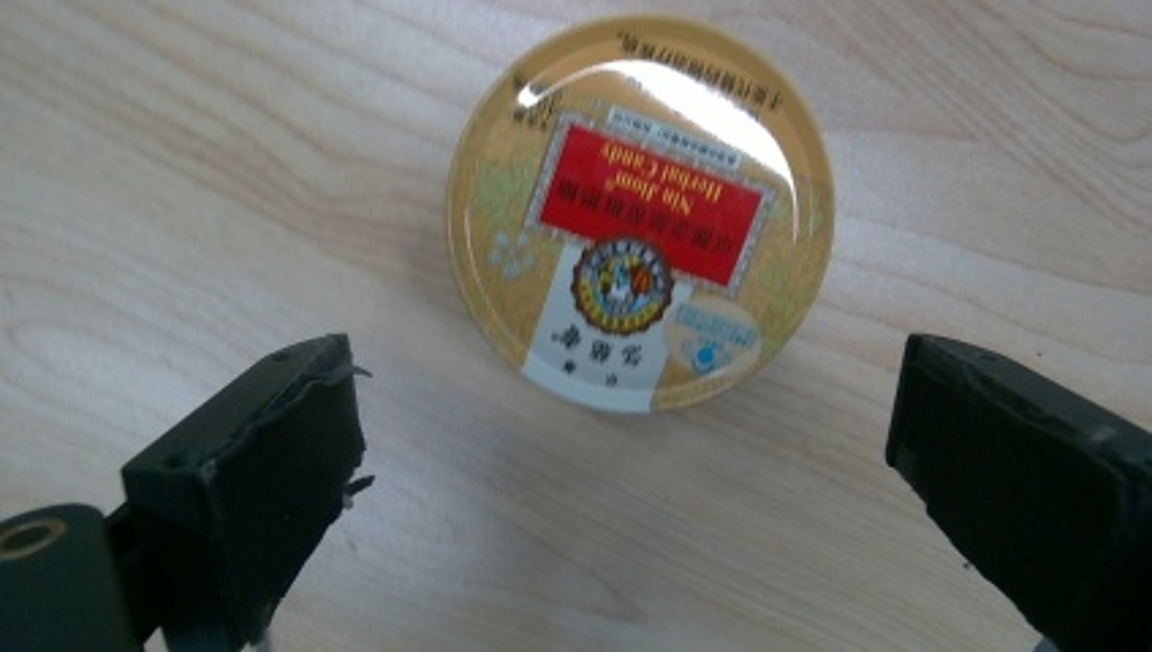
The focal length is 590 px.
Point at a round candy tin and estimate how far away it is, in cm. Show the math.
Location: (642, 196)
Endpoints: (449, 214), (832, 214)
Apparent size = 832 − 449 = 383 px
True size ≈ 6.8 cm
Distance = focal length × true size / apparent size = 590 × 6.8 / 383 = 10.5 cm
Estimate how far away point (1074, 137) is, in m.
0.13
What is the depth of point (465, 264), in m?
0.10
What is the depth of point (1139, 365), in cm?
14.3
